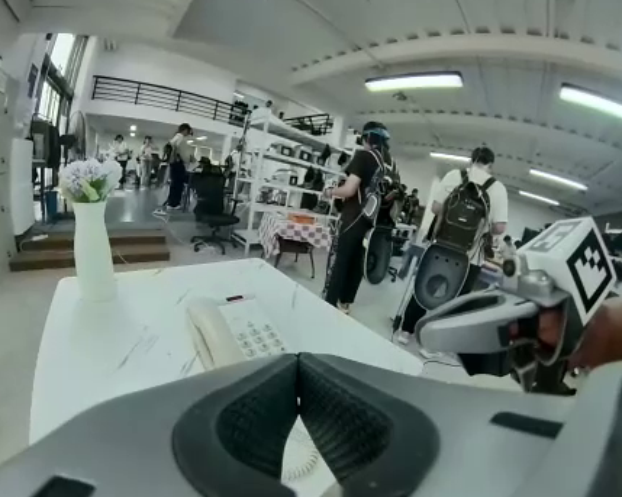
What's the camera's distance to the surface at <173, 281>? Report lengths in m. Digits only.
0.58
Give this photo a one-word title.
Workshop
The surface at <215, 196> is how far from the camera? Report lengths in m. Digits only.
3.06
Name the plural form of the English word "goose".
The plural of "goose" is "geese".
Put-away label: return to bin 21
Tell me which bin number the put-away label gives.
The label gives bin 21.
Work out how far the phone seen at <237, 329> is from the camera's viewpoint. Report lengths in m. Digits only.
0.38
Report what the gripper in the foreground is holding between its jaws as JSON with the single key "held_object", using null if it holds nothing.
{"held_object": null}
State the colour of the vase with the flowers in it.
The vase is white.
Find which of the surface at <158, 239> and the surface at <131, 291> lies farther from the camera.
surface at <158, 239>
